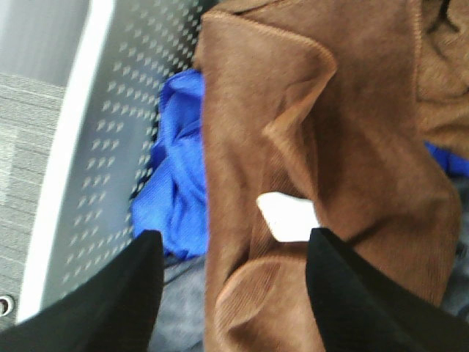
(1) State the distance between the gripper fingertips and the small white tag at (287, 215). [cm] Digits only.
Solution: 7.2
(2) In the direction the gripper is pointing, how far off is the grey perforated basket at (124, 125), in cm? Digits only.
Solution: 10.6
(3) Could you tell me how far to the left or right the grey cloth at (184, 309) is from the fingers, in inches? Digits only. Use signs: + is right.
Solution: -1.2
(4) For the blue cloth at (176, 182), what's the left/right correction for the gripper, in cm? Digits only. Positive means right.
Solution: -3.8
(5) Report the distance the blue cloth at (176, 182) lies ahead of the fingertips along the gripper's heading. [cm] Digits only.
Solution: 12.8
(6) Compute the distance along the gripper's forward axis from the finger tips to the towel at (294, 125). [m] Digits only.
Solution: 0.043
